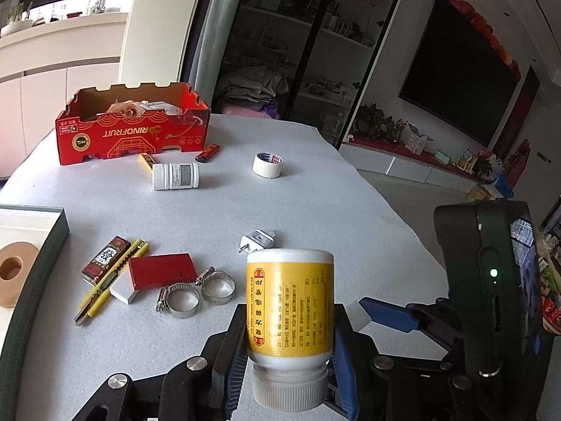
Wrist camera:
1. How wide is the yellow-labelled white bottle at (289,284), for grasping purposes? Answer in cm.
3cm wide.
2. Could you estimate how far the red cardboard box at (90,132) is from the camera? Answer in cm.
I'd say 33cm.
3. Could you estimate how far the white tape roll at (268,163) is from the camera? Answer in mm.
The depth is 457mm.
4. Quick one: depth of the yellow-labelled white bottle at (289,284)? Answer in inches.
4in.
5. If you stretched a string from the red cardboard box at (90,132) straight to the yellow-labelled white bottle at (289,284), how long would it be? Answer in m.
About 0.46m.
